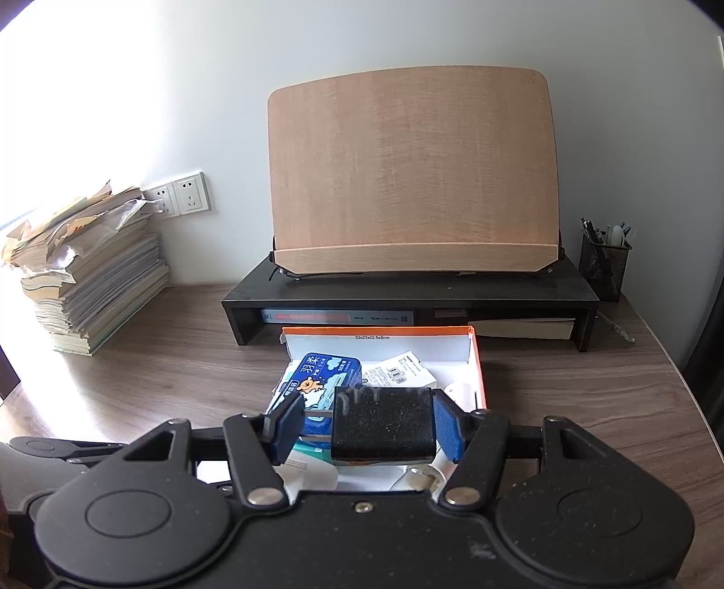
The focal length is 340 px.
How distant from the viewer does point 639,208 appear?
0.431 metres

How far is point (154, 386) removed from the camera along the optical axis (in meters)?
0.416

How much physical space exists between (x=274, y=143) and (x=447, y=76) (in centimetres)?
25.5

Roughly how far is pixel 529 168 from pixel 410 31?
293 mm

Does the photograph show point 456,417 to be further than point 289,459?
No

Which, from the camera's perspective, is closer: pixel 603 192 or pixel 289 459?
pixel 289 459

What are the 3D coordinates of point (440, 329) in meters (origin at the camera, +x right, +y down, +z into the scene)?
(0.086, 0.013, 0.373)

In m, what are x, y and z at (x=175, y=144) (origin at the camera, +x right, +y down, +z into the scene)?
(-0.390, -0.357, 0.554)

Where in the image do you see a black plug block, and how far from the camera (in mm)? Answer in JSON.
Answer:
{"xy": [381, 424], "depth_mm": 125}

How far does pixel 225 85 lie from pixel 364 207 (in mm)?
386

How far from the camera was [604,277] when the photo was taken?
0.441 m

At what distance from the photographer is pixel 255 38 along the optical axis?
42.2 cm

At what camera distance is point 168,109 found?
0.514m

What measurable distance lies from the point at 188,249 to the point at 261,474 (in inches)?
29.20

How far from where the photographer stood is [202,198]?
0.603m

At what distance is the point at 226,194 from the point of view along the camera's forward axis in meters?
0.594

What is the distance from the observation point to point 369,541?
4.7 cm

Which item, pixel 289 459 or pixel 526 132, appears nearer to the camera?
pixel 289 459
